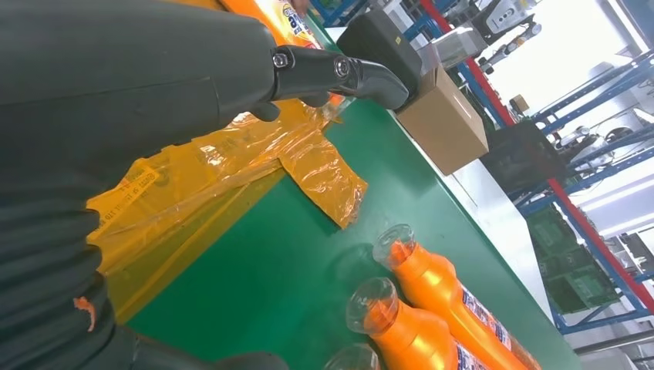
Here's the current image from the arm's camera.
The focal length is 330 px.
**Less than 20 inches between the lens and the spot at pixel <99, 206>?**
Yes

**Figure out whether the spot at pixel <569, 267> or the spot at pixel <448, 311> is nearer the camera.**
spot at pixel <448, 311>

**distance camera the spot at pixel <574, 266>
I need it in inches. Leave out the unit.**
91.3

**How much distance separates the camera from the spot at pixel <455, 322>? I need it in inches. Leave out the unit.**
14.8

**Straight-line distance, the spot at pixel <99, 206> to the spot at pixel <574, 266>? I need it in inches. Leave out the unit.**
113.4

